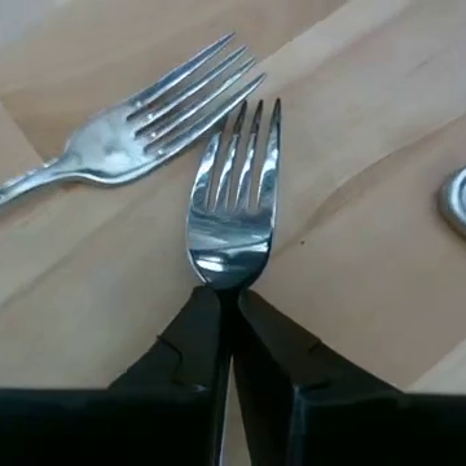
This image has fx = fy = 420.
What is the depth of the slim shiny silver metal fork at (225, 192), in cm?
11.0
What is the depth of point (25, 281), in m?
0.11
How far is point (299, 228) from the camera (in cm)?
11.2
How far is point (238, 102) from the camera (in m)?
0.11
